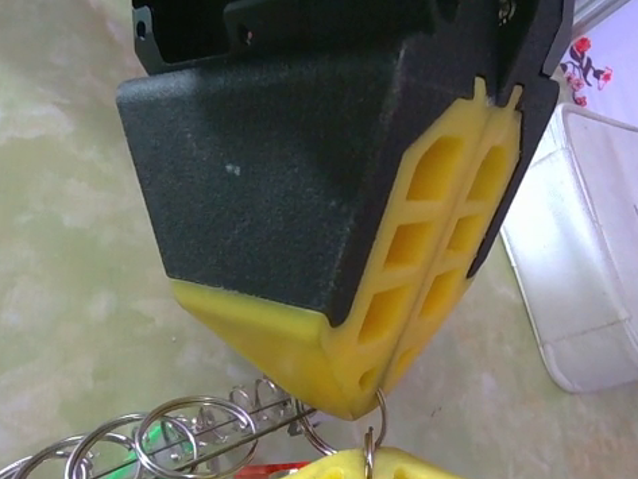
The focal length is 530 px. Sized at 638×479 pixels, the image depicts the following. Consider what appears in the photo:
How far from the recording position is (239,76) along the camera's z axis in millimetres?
74

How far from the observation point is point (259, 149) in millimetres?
72

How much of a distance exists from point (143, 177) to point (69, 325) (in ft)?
0.629

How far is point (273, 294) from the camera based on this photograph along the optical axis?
74 mm

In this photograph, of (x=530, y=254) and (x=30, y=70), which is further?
(x=530, y=254)

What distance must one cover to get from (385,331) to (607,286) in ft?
1.281

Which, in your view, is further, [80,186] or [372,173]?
[80,186]

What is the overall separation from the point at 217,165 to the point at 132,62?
0.294 m

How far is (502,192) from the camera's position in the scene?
0.096 metres

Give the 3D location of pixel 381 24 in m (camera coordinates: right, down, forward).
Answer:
(0.007, -0.025, 0.062)

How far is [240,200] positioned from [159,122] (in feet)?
0.072

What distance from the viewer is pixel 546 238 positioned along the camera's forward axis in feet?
1.476

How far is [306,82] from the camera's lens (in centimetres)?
6.5

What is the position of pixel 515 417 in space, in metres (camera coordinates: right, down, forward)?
(0.159, 0.144, 0.404)

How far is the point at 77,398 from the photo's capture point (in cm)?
24.3

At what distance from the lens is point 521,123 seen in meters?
0.087

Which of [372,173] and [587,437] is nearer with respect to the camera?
[372,173]

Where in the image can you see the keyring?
[124, 466]
